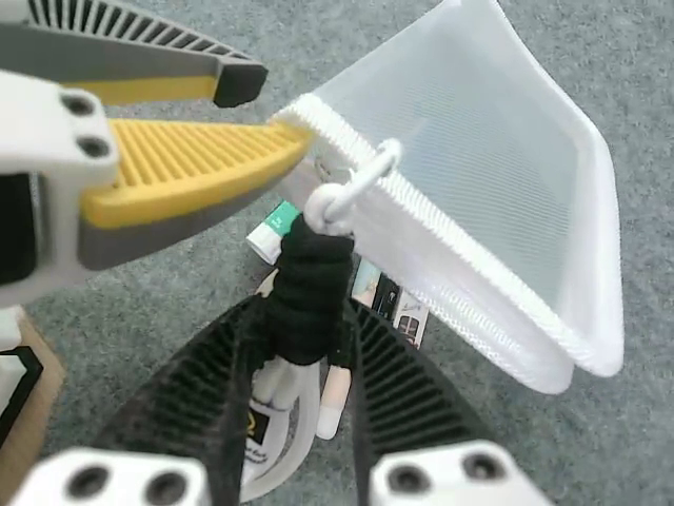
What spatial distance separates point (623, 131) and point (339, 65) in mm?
181

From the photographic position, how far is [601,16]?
1.038ft

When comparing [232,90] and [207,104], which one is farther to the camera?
[207,104]

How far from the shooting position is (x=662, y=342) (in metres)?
0.270

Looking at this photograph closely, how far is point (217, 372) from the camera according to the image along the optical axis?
98 mm

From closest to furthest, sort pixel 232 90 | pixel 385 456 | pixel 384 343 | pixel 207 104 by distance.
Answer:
pixel 385 456 → pixel 384 343 → pixel 232 90 → pixel 207 104

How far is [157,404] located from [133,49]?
8.8cm

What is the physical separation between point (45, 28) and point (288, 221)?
146 millimetres

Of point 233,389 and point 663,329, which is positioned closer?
point 233,389

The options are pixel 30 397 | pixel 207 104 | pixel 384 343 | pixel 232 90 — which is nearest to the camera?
pixel 384 343

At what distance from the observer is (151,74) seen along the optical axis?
0.425 ft

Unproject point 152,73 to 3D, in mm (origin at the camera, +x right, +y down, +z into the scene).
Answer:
(-48, -47, 129)

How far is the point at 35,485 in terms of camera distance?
0.224 ft

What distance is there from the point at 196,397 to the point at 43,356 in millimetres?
187

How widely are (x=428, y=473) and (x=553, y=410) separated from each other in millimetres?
215

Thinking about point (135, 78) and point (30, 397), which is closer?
point (135, 78)

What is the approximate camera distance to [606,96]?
30.3cm

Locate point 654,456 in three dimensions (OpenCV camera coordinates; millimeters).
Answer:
(173, 112, 255)

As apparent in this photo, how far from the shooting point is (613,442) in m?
0.254

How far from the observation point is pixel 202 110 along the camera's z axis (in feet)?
0.893

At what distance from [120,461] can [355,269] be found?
19.2cm

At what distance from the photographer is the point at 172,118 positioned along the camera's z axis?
269 mm

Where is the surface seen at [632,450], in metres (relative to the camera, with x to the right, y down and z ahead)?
(0.161, 0.108, 0.254)
